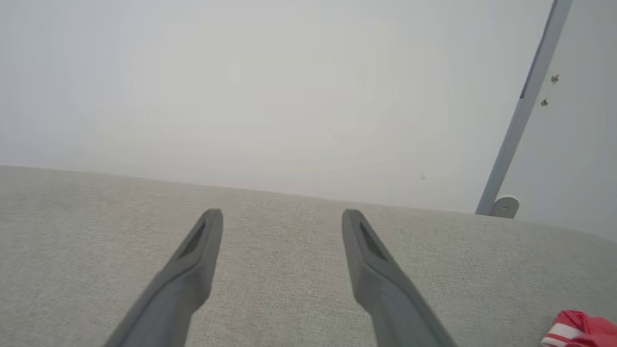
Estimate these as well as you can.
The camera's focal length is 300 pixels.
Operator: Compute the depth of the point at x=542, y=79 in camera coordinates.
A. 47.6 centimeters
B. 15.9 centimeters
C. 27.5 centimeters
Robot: A. 47.6 centimeters
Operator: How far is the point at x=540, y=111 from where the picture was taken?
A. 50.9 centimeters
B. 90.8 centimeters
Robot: A. 50.9 centimeters
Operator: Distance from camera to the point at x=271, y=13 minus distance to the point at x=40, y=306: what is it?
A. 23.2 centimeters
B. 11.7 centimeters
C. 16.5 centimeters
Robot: A. 23.2 centimeters
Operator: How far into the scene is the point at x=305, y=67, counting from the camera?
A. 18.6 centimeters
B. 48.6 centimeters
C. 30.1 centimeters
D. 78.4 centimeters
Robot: B. 48.6 centimeters
